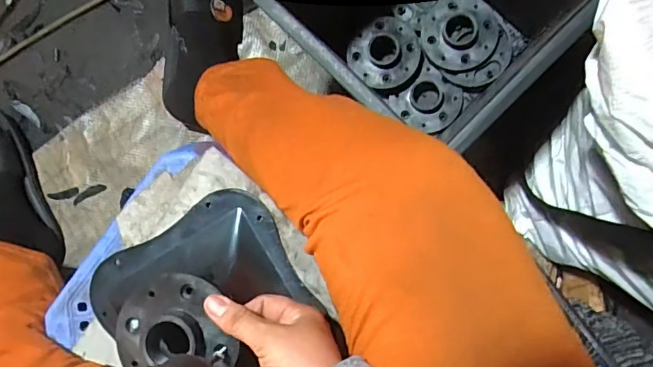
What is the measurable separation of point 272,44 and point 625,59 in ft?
1.553

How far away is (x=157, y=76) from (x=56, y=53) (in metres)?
0.170

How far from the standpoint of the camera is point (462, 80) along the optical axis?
65.1 cm

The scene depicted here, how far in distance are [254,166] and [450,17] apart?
1.163 ft

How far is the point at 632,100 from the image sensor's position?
37.8 centimetres

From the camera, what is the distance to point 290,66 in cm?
70.7

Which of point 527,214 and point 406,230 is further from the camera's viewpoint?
point 527,214

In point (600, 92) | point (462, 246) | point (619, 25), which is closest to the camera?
point (462, 246)

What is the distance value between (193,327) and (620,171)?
1.215 feet

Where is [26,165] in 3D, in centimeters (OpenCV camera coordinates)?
(-44.4, -2.7, 72.3)

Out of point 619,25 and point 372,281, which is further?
point 619,25

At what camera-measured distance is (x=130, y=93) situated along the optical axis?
725 millimetres

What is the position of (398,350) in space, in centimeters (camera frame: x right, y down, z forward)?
(4.7, 10.9, 31.7)

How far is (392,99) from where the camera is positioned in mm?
677

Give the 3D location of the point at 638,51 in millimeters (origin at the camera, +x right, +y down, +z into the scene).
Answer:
(235, -99, 364)

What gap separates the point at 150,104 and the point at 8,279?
0.304m

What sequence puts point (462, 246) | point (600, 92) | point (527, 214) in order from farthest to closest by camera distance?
point (527, 214) > point (600, 92) > point (462, 246)

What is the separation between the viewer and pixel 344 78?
45.3cm

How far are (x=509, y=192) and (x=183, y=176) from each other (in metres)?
0.423

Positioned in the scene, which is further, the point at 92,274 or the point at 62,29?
the point at 62,29

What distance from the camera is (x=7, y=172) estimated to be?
69.8cm

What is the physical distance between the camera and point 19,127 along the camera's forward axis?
28.85 inches

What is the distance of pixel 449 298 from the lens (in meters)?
0.301
